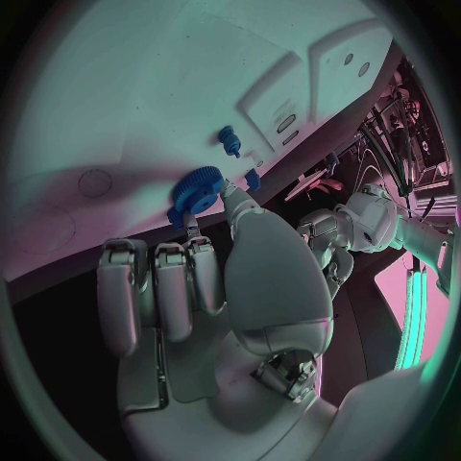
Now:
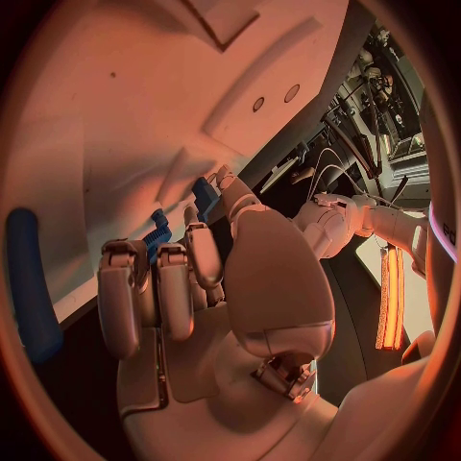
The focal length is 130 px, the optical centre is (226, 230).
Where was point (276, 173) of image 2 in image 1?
[303, 182]
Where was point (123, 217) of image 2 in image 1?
[199, 91]
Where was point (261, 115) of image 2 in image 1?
[343, 75]
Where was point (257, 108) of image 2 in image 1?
[345, 63]
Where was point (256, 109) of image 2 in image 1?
[344, 64]
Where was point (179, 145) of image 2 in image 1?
[291, 46]
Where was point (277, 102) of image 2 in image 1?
[354, 69]
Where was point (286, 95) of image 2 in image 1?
[360, 68]
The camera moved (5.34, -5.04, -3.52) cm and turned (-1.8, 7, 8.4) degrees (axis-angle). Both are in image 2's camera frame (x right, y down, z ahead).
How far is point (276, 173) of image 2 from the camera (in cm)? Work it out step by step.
Same point in image 1: (303, 182)
Lens distortion: too large to triangulate
Depth by eye ≈ 148.6 cm
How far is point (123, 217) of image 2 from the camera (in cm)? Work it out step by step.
Same point in image 1: (199, 91)
Lens distortion: too large to triangulate
Depth by eye ≈ 8.4 cm
